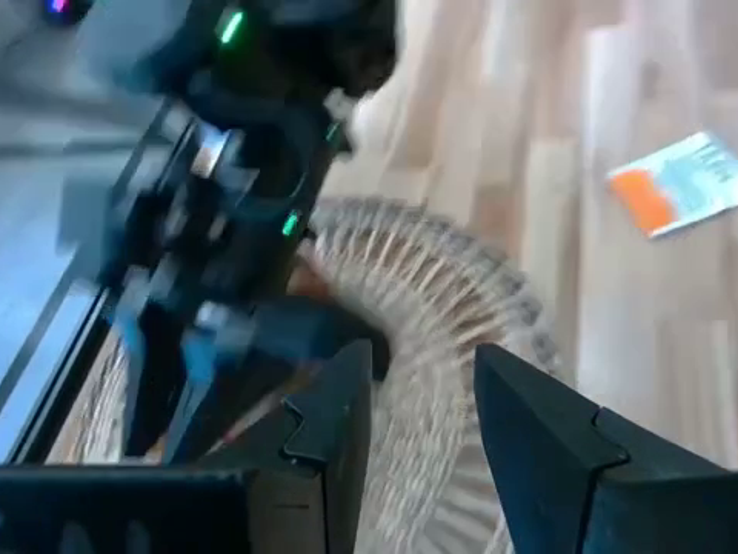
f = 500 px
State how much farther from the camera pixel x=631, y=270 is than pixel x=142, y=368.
9.6cm

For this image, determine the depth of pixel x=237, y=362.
22.4cm

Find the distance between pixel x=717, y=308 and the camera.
30.9cm

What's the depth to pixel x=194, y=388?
22.5cm

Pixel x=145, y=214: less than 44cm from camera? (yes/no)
yes

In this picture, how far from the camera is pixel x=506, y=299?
35.4cm

